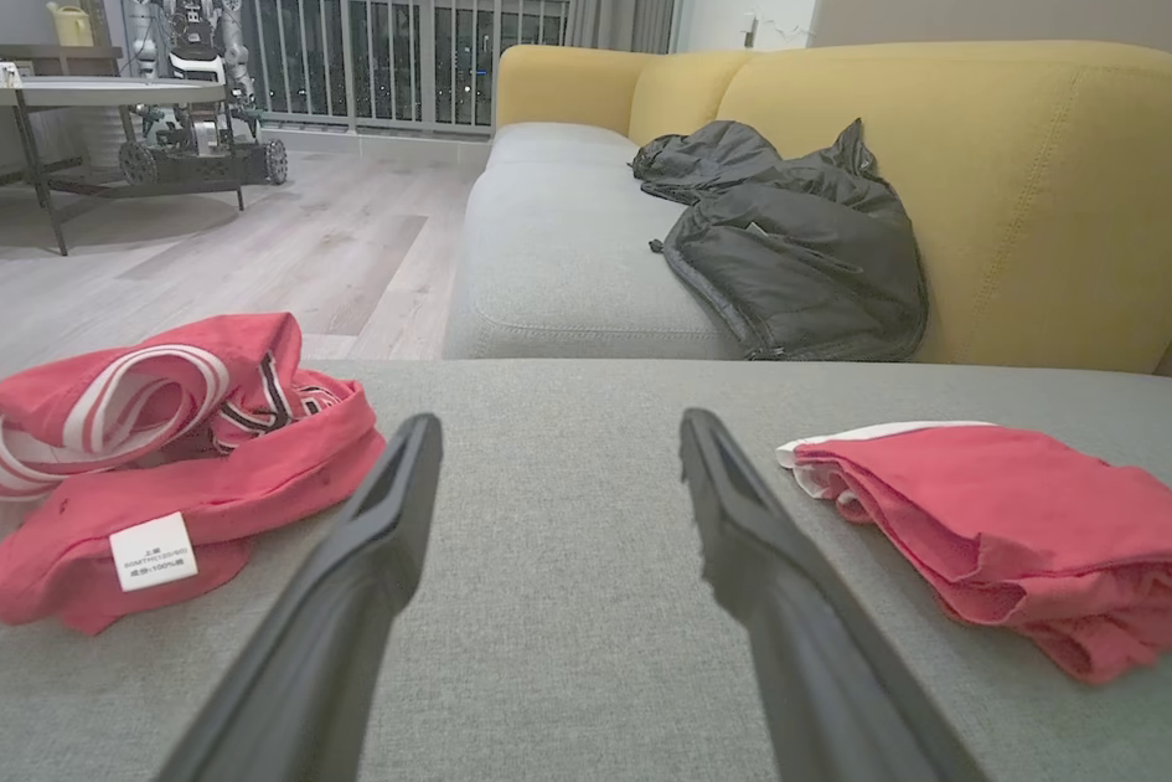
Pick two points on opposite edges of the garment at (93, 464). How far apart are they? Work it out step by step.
Actual span ≈ 11.8 cm
Edge pixels: (55, 362), (147, 609)
Apparent span = √((147 - 55)² + (609 - 362)²) = 264 px
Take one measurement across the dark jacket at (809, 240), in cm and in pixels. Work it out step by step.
Actual span ≈ 32.2 cm
Edge pixels: (652, 242), (914, 240)
Apparent span = √((914 - 652)² + (242 - 240)²) = 262 px
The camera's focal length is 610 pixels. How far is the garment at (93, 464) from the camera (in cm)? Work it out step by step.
Depth = focal length × actual span / apparent span = 610 × 11.8 / 264 = 27.3 cm
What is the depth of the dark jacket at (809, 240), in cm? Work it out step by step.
Depth = focal length × actual span / apparent span = 610 × 32.2 / 262 = 75.0 cm
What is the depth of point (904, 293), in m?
0.697
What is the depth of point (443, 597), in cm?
27.1
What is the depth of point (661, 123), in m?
2.103
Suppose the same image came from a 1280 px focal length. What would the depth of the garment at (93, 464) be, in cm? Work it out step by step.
Depth = focal length × actual span / apparent span = 1280 × 11.8 / 264 = 57.2 cm
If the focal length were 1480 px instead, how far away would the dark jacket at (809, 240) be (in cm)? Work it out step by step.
Depth = focal length × actual span / apparent span = 1480 × 32.2 / 262 = 181.9 cm
